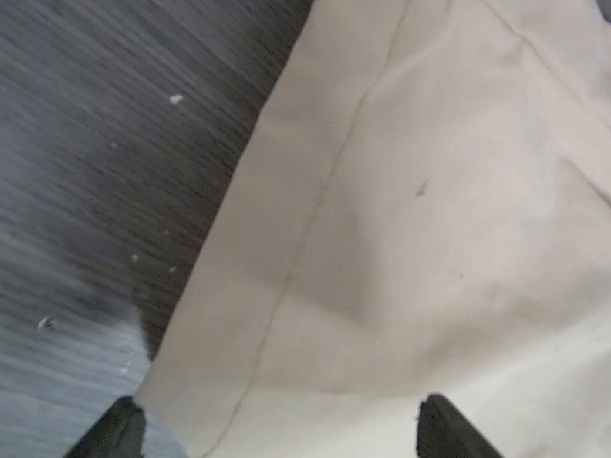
To center the wide beige cotton shorts at column 461, row 224 on the gripper's axis, what sideways and vertical motion is required, in millimeters? Roughly is fine.
right 65 mm, up 20 mm

Looking down the gripper's axis, how far ahead of the tips is the wide beige cotton shorts at column 461, row 224, in millimeters? Roughly is fine.
about 54 mm

